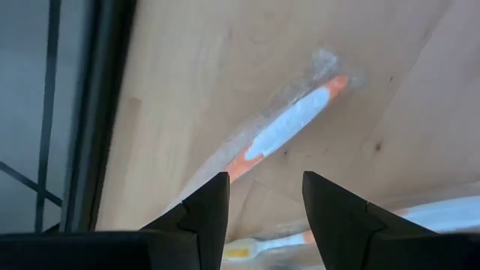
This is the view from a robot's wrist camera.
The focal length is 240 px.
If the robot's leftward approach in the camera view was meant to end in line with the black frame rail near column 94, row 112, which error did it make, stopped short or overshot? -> Stopped short
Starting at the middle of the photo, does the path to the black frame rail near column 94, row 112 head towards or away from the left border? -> Towards
